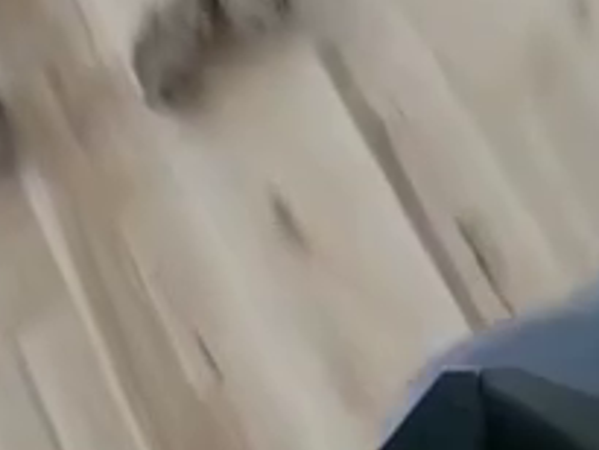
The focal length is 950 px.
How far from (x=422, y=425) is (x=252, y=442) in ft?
1.16

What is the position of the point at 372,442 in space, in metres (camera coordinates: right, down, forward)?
(0.032, 0.093, 0.401)

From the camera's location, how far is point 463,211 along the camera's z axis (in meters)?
0.38

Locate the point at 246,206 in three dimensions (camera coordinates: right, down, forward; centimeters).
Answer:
(-2.3, -0.8, 43.6)

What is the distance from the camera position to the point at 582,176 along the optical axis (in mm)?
356

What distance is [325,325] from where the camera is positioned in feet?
1.35

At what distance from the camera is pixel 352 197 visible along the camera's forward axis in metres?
0.41

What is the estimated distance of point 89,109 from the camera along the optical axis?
486mm

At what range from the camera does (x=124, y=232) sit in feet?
1.55

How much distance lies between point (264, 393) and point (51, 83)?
0.652ft

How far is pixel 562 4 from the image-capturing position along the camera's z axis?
36.1cm

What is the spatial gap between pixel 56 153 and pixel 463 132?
0.22 metres

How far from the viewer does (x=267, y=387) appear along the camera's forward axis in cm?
42.8

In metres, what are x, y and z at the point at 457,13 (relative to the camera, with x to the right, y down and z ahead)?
(0.065, -0.086, 0.384)

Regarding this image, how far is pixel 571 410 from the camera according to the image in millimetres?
87
